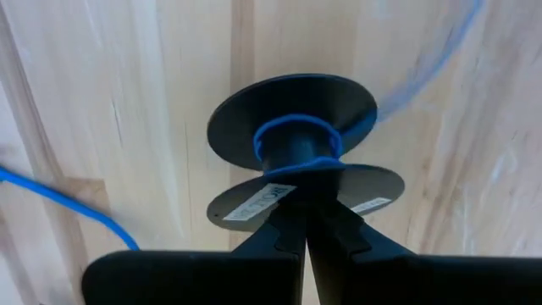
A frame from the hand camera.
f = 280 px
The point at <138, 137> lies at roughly 5.6 inches from the camera.
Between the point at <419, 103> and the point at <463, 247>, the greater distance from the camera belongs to the point at <463, 247>.
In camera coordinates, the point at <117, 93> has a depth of 5.3 inches.
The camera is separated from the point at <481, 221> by 5.7 inches.
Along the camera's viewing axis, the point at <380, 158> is 5.4 inches out.
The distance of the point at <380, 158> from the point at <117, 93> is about 5.3 inches.
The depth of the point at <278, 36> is 4.8 inches.
